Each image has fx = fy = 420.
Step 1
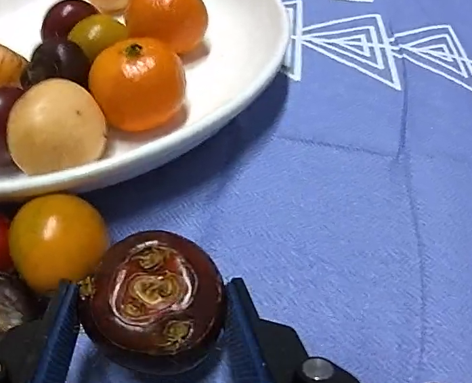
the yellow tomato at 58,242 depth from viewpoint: 12.6 cm
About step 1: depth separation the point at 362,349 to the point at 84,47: 6.0 cm
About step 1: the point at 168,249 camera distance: 11.4 cm
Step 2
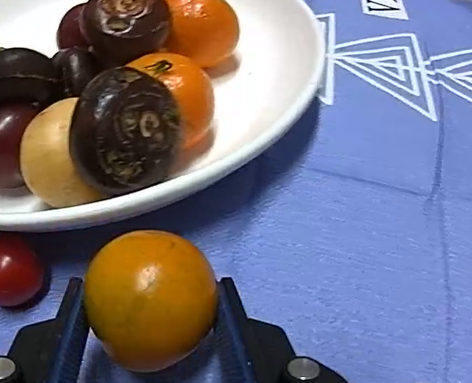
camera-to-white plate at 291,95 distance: 17.7 cm
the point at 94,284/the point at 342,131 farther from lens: The point at 342,131
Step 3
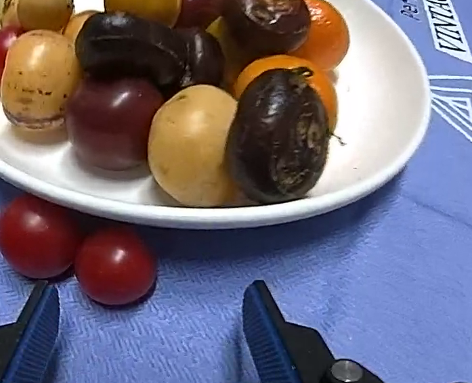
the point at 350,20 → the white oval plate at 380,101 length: 7.7 cm
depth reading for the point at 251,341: 11.4 cm
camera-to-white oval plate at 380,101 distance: 20.6 cm
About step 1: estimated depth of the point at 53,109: 14.7 cm
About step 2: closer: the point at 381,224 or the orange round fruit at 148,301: The orange round fruit at 148,301
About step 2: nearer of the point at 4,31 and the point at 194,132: The point at 194,132
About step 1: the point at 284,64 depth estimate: 24.0 cm
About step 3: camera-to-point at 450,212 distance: 18.6 cm
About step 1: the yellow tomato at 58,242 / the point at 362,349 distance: 11.0 cm
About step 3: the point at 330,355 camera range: 9.1 cm
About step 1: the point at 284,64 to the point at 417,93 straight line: 8.2 cm
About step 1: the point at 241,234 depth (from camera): 16.5 cm
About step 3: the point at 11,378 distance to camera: 7.0 cm
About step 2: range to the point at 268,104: 19.4 cm
